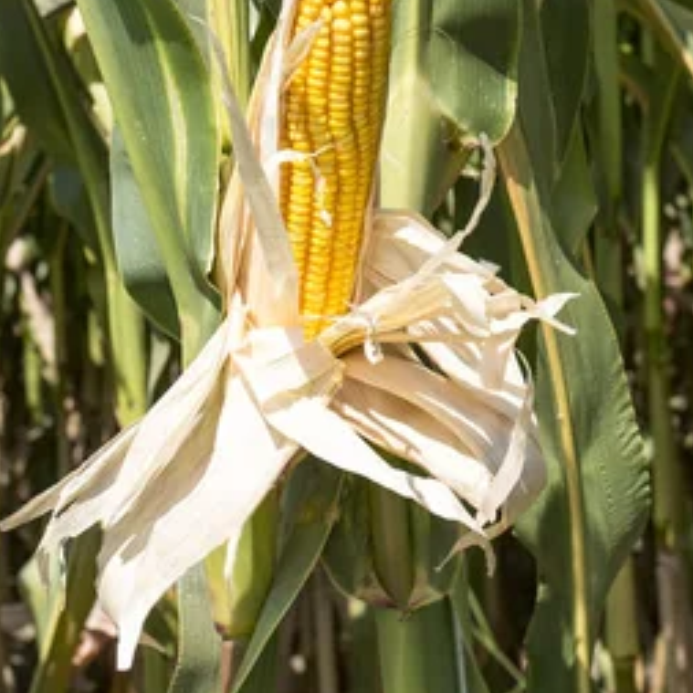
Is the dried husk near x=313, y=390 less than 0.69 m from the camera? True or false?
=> False.
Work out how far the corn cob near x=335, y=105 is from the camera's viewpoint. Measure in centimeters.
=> 92.1 cm.
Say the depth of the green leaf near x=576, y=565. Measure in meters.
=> 1.137 m.
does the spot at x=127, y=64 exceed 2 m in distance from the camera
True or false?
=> False.
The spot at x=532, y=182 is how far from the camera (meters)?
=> 1.099 m.
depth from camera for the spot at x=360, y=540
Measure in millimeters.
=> 1033 mm.
